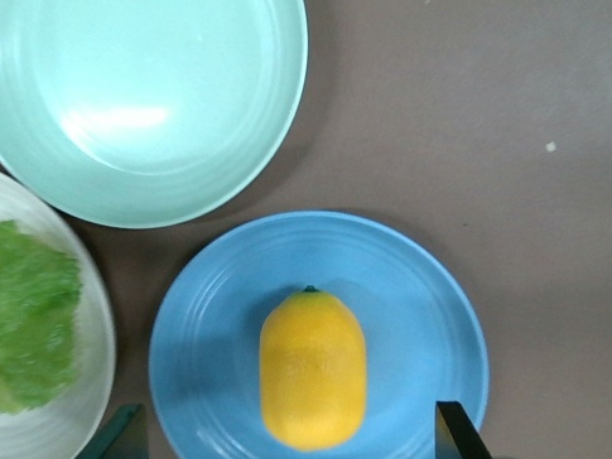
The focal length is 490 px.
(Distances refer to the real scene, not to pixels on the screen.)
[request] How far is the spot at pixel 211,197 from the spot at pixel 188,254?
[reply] 0.049 metres
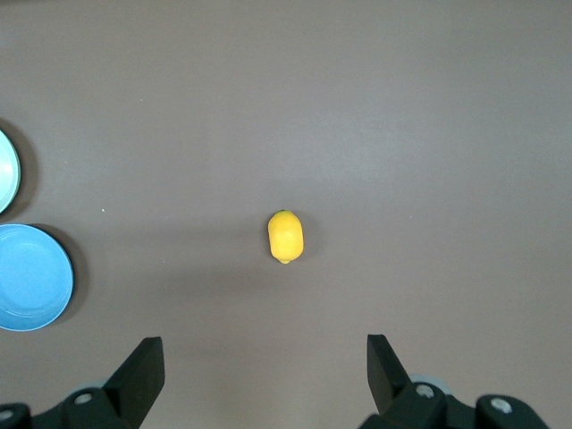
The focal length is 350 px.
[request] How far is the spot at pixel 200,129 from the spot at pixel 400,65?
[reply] 0.366 metres
